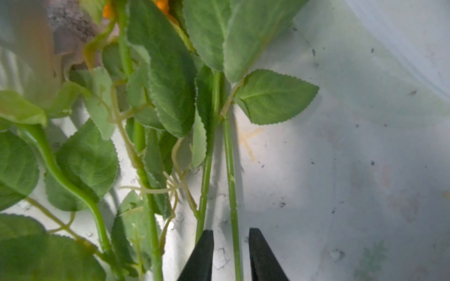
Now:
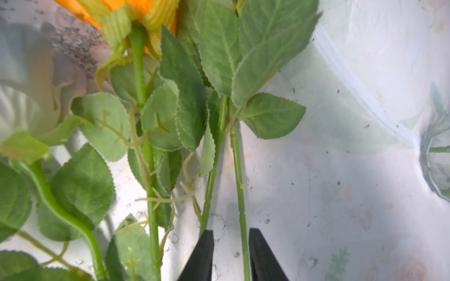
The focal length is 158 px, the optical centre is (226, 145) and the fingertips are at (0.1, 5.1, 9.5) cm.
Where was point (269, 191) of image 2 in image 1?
[284, 170]
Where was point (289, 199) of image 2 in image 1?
[309, 181]
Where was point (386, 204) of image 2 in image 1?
[439, 192]
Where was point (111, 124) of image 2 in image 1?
[105, 100]
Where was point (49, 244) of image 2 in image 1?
[57, 213]
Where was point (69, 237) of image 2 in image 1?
[76, 207]
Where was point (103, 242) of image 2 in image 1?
[109, 217]
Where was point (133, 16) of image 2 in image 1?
out of view
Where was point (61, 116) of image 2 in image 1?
[61, 85]
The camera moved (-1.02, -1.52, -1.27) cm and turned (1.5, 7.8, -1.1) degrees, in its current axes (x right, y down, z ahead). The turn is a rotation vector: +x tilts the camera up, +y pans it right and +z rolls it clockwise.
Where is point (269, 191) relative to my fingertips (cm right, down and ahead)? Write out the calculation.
In image 1: (284, 170)
Lens distortion: small, but non-square pixels can throw off triangulation
Depth by eye ≈ 13.6 cm
Right of the camera ≈ 3.6 cm
Down from the camera ≈ 3.7 cm
From the fingertips = (right, down, depth) - fingertips = (3.6, 3.7, 13.6) - (0.1, 5.1, 9.5) = (3.5, -1.4, 4.1) cm
Is that point where the fingertips would close? no
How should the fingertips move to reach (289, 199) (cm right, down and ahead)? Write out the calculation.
In image 1: (309, 181)
Lens distortion: small, but non-square pixels can throw off triangulation
Depth by eye ≈ 14.1 cm
Right of the camera ≈ 5.6 cm
Down from the camera ≈ 4.5 cm
From the fingertips = (right, down, depth) - fingertips = (5.6, 4.5, 14.1) - (0.1, 5.1, 9.5) = (5.5, -0.6, 4.6) cm
Is that point where the fingertips would close? no
